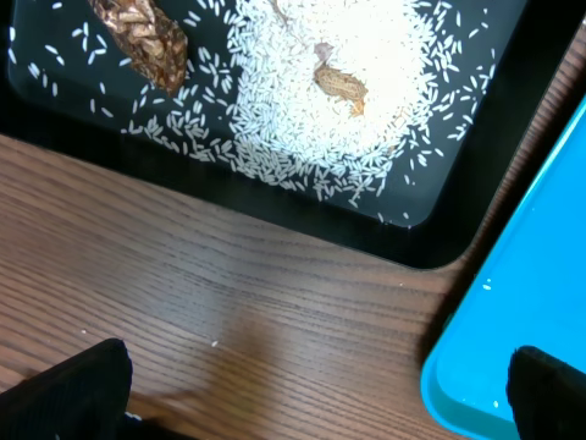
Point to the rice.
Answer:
[294, 135]

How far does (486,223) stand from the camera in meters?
0.236

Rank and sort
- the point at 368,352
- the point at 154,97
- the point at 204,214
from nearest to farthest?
the point at 154,97
the point at 204,214
the point at 368,352

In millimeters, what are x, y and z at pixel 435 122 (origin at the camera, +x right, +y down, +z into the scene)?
(80, -54, 217)

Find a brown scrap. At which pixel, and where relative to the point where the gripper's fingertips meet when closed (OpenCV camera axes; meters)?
(340, 83), offset (0.019, -0.105, 0.110)

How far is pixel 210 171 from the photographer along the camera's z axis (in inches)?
8.87

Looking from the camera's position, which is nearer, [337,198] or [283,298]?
[337,198]

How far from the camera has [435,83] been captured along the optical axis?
8.27 inches

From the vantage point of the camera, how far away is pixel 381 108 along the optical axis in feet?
0.702

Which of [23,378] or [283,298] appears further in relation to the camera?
[23,378]

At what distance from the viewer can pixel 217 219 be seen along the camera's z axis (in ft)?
0.796

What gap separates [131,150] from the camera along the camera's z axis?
21.8 cm

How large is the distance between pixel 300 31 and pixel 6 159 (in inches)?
7.13

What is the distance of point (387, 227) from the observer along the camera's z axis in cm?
23.5

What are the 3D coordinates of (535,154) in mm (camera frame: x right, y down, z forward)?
(143, -38, 223)

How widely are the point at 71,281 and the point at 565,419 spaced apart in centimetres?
26.8

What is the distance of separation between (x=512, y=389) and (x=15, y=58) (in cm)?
26.4

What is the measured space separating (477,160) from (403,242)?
0.061m

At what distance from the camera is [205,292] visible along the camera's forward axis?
25.8cm
